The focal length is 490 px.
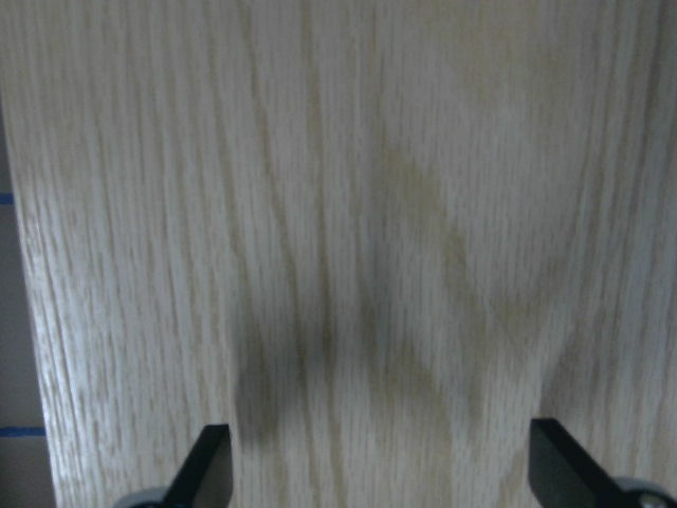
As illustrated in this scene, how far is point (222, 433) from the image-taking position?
0.456 ft

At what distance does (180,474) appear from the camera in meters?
0.117

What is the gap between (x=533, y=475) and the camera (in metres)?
0.143

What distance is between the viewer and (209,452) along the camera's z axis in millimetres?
128

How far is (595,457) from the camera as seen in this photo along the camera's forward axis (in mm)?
173

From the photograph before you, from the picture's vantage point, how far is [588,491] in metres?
0.110

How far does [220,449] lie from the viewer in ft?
0.438
